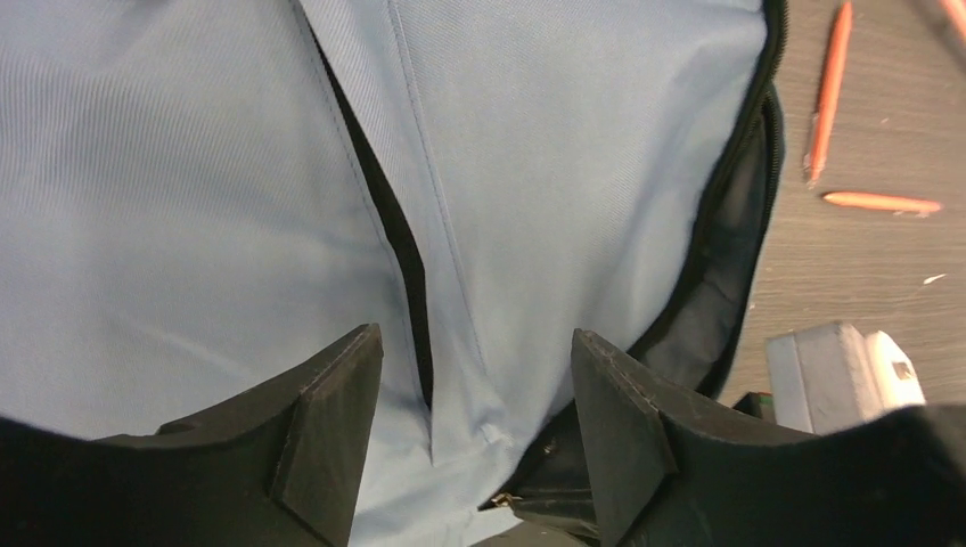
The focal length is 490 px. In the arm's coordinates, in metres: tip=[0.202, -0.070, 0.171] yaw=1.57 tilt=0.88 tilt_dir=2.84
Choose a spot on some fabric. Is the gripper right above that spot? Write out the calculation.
Fabric: at (196, 251)
Going straight down, the gripper lands at: (421, 310)
Error right in the image ≈ -0.086 m
Error up in the image ≈ 0.026 m
Image right, in the arm's axes = (cos(yaw), sin(yaw)) = (cos(1.57), sin(1.57)) = (0.001, 1.000)
Image up, in the arm's axes = (-sin(yaw), cos(yaw)) = (-1.000, 0.001)
Move = error right · image right + error up · image up = -0.086 · (0.001, 1.000) + 0.026 · (-1.000, 0.001) = (-0.026, -0.086) m
New position = tip + move = (0.202, -0.070) + (-0.026, -0.086) = (0.176, -0.156) m
Length of the move = √((-0.026)² + (-0.086)²) = 0.090 m
Lined up (within 0.02 m)? 0.090 ≥ 0.02, so no
